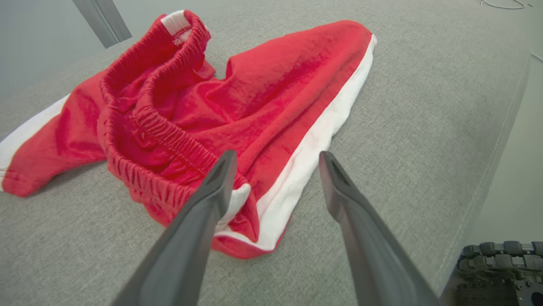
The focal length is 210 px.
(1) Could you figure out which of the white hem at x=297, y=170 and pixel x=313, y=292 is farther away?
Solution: the white hem at x=297, y=170
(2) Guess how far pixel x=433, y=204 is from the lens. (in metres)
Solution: 0.154 metres
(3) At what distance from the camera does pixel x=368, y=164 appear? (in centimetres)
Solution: 16.6 centimetres
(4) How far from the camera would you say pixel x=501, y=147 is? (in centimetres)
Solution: 18.6 centimetres
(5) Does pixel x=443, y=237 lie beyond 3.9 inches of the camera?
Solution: yep
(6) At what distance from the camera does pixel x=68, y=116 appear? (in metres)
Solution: 0.154 metres
